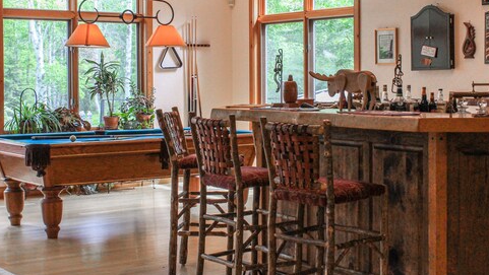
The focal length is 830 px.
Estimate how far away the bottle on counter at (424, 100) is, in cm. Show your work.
Edge pixels: (422, 87), (424, 112)
True size ~ 15.7 cm
Apparent size = sqrt((424 - 422)**2 + (112 - 87)**2) = 25 px
Depth = focal length * true size / apparent size = 830 * 15.7 / 25 = 521.2 cm
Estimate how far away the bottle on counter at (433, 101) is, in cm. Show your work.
Edge pixels: (432, 91), (432, 112)
True size ~ 12.9 cm
Apparent size = 112 - 91 = 21 px
Depth = focal length * true size / apparent size = 830 * 12.9 / 21 = 509.9 cm
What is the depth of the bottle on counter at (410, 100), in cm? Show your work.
Edge pixels: (406, 85), (415, 110)
True size ~ 16.4 cm
Apparent size = sqrt((415 - 406)**2 + (110 - 85)**2) = 27 px
Depth = focal length * true size / apparent size = 830 * 16.4 / 27 = 504.1 cm
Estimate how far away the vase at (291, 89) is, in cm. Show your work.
Edge pixels: (290, 74), (290, 104)
True size ~ 19.4 cm
Apparent size = 104 - 74 = 30 px
Depth = focal length * true size / apparent size = 830 * 19.4 / 30 = 536.7 cm
